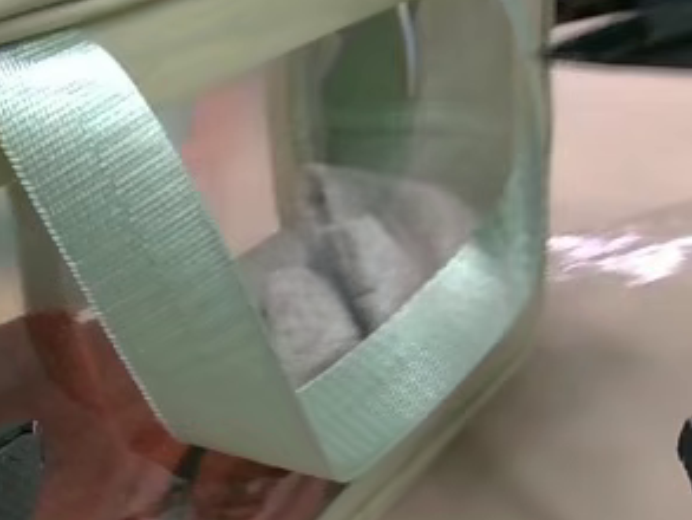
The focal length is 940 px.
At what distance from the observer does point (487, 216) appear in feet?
0.830

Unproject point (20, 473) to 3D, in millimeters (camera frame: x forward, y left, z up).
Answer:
(91, 33, -22)

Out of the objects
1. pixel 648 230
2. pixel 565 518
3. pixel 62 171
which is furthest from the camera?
pixel 648 230

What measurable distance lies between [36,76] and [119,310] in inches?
1.53

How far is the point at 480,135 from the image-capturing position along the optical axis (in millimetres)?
256

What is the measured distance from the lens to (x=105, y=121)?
0.148m

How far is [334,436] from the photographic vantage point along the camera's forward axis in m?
0.198

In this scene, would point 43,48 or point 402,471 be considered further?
point 402,471

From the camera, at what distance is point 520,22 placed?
249 millimetres

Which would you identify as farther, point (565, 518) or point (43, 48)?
point (565, 518)

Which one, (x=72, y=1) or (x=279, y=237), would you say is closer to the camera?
(x=72, y=1)

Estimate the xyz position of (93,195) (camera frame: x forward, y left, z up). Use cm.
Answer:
(14.6, 4.0, 1.0)

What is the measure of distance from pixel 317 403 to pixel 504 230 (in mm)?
84

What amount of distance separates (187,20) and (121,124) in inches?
1.33

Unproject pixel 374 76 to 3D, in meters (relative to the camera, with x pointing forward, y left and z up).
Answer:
(0.257, -0.007, 0.048)

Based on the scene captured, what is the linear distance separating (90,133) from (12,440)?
0.222 ft

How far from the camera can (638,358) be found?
309 millimetres

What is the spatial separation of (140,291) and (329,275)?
3.83 inches

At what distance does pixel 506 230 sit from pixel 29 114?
14.6cm

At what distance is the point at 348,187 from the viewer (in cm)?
25.7

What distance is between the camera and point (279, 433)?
18.5 centimetres

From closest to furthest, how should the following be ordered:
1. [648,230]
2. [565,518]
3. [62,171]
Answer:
[62,171] → [565,518] → [648,230]

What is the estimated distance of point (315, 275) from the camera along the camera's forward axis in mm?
248
